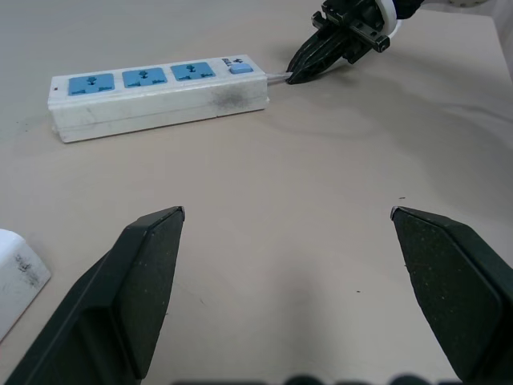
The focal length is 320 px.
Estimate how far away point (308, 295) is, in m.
0.159
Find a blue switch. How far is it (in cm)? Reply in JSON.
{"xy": [237, 68], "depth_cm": 27.4}
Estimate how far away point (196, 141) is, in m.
0.253
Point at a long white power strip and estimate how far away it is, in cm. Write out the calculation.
Location: (104, 103)
Endpoints: (50, 110), (266, 85)
Size in pixels = √((266 − 50)² + (110 − 85)²) = 217 px
True size ≈ 16.9 cm
Distance = focal length × true size ÷ size in pixels = 320 × 16.9 ÷ 217 = 24.9 cm
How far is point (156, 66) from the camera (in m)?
0.277
